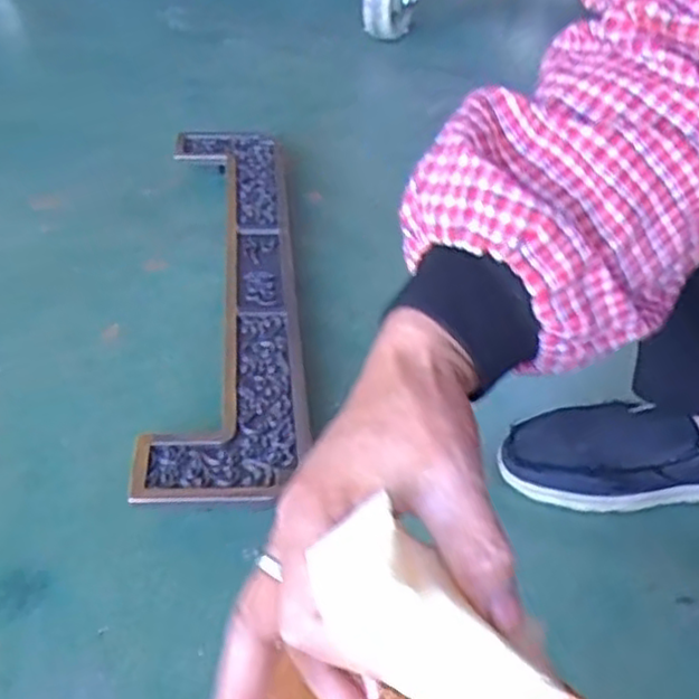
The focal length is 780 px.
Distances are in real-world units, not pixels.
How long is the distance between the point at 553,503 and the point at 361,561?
371 millimetres

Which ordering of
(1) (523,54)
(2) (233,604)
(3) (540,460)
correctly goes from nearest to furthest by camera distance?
(2) (233,604) < (3) (540,460) < (1) (523,54)

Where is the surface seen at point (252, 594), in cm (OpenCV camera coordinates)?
(-3.4, 8.6, 26.8)

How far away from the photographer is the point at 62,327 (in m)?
0.702

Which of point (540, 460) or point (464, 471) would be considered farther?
point (540, 460)

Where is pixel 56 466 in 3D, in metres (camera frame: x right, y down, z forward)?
(-0.223, 0.090, 0.576)

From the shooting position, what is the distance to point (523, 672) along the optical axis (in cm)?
23.7

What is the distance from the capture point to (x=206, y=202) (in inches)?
34.81

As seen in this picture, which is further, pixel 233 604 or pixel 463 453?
pixel 233 604

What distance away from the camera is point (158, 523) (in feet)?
1.757

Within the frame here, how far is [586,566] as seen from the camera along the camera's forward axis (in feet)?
1.815

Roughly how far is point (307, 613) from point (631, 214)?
0.188m

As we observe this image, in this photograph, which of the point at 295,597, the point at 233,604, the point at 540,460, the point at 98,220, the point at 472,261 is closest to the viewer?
the point at 295,597

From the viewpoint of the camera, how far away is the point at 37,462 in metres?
0.576

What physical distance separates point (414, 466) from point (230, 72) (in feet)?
3.546

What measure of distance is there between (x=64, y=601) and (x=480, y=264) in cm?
35.8

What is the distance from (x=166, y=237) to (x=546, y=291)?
0.596 meters

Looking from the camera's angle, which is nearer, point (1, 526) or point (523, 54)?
point (1, 526)

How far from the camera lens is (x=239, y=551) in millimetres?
527

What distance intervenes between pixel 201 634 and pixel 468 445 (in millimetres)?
293

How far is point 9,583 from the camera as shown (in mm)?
493

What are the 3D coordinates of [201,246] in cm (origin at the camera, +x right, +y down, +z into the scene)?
(-15.4, -10.5, 81.2)

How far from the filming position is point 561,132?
1.010ft
